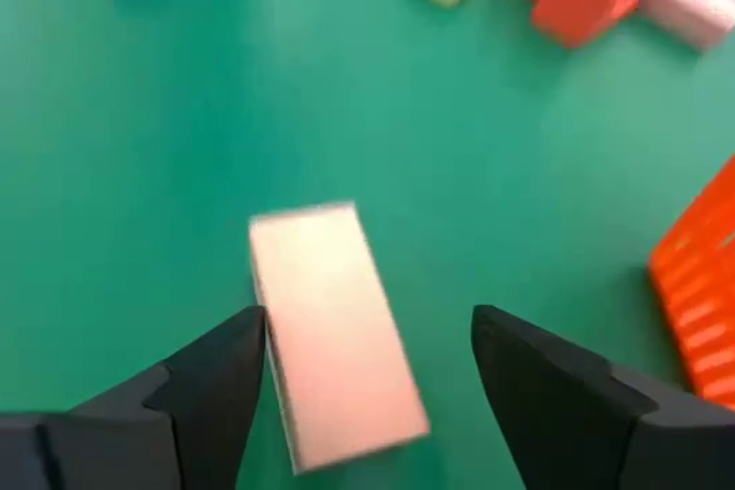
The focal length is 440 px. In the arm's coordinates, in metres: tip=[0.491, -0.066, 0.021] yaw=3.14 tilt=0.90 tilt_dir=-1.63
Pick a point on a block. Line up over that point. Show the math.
Block: pixel (336, 327)
Spot straight below the gripper: (365, 323)
Error right in the image ≈ -0.008 m
Error up in the image ≈ -0.005 m
Image right, in the arm's axes = (cos(yaw), sin(yaw)) = (cos(3.14), sin(3.14)) = (-1.000, 0.002)
Image up, in the arm's axes = (-sin(yaw), cos(yaw)) = (-0.002, -1.000)
Move = error right × image right + error up × image up = -0.008 × (-1.000, 0.002) + (-0.005) × (-0.002, -1.000) = (0.008, 0.005) m
New position = tip + move = (0.491, -0.066) + (0.008, 0.005) = (0.499, -0.061) m
Distance to move = √(0.008² + 0.005²) = 0.009 m
Already lined up (within 0.02 m)? 0.009 < 0.02, so yes
